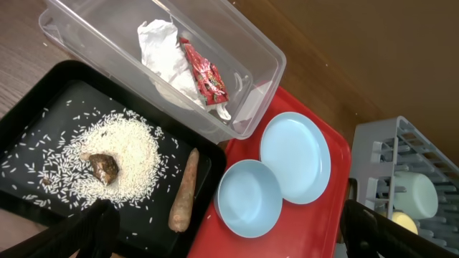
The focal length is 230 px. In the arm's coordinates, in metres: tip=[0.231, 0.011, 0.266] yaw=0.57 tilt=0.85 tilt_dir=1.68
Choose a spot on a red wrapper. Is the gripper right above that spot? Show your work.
Red wrapper: pixel (211, 85)
Going straight down, the gripper lands at: (141, 200)
Error right in the picture ≈ 0.090 m
Error up in the picture ≈ 0.188 m
Picture right, in the arm's axes = (cos(yaw), sin(yaw)) = (cos(0.57), sin(0.57)) = (0.842, 0.540)
Picture up, in the arm's axes = (-sin(yaw), cos(yaw)) = (-0.540, 0.842)
Move = error right * picture right + error up * picture up = 0.090 * (0.842, 0.540) + 0.188 * (-0.540, 0.842) = (-0.026, 0.207) m
New position = tip + move = (0.231, 0.011) + (-0.026, 0.207) = (0.205, 0.218) m
Distance to move = sqrt((-0.026)^2 + 0.207^2) = 0.209 m
Lined up (within 0.02 m)? 0.209 >= 0.02, so no
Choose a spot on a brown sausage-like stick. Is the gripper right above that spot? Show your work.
Brown sausage-like stick: pixel (182, 206)
Going straight down, the gripper lands at: (141, 200)
Error right in the picture ≈ 0.054 m
Error up in the picture ≈ -0.008 m
Picture right, in the arm's axes = (cos(yaw), sin(yaw)) = (cos(0.57), sin(0.57)) = (0.842, 0.540)
Picture up, in the arm's axes = (-sin(yaw), cos(yaw)) = (-0.540, 0.842)
Move = error right * picture right + error up * picture up = 0.054 * (0.842, 0.540) + (-0.008) * (-0.540, 0.842) = (0.050, 0.022) m
New position = tip + move = (0.231, 0.011) + (0.050, 0.022) = (0.281, 0.033) m
Distance to move = sqrt(0.050^2 + 0.022^2) = 0.055 m
Lined up (within 0.02 m)? 0.055 >= 0.02, so no
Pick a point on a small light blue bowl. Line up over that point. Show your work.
Small light blue bowl: pixel (247, 201)
Going straight down, the gripper lands at: (141, 200)
Error right in the picture ≈ 0.178 m
Error up in the picture ≈ 0.000 m
Picture right, in the arm's axes = (cos(yaw), sin(yaw)) = (cos(0.57), sin(0.57)) = (0.842, 0.540)
Picture up, in the arm's axes = (-sin(yaw), cos(yaw)) = (-0.540, 0.842)
Move = error right * picture right + error up * picture up = 0.178 * (0.842, 0.540) + 0.000 * (-0.540, 0.842) = (0.150, 0.096) m
New position = tip + move = (0.231, 0.011) + (0.150, 0.096) = (0.381, 0.107) m
Distance to move = sqrt(0.150^2 + 0.096^2) = 0.178 m
Lined up already (within 0.02 m)? 0.178 >= 0.02, so no
